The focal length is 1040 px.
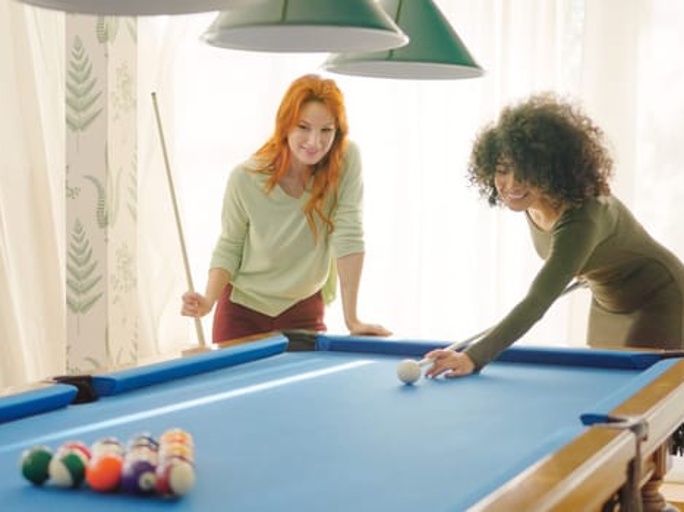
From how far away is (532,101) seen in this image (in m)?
2.77

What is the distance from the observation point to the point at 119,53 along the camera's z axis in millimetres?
3235

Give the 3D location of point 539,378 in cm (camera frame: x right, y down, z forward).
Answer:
(44, 27, 230)

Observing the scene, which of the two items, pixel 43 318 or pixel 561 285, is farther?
pixel 43 318

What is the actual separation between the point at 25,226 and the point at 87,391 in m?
2.18

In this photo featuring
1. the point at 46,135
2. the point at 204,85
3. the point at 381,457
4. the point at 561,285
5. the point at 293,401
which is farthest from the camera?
the point at 204,85

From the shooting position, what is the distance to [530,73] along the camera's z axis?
4410 millimetres

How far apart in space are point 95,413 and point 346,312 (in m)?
1.50

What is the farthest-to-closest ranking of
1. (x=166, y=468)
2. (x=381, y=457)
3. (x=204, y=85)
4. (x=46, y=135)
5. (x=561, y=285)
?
(x=204, y=85), (x=46, y=135), (x=561, y=285), (x=381, y=457), (x=166, y=468)

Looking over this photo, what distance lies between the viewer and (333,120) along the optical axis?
323 centimetres

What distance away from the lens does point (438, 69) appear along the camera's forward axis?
2745 millimetres

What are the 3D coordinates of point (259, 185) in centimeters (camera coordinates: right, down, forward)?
(-26, -23, 336)

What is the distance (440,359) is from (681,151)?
225 centimetres

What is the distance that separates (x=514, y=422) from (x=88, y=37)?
200cm

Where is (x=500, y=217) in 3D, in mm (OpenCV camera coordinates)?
(678, -166, 4476)

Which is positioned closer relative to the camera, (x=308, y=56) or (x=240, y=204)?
(x=240, y=204)

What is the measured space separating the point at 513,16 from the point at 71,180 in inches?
85.0

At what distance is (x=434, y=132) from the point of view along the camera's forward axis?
4.66 m

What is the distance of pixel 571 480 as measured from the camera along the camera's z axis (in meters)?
1.33

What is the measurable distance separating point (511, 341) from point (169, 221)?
2.63 metres

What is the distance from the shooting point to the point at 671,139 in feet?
13.7

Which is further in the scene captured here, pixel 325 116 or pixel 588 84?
pixel 588 84

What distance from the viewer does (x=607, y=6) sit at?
4244 millimetres
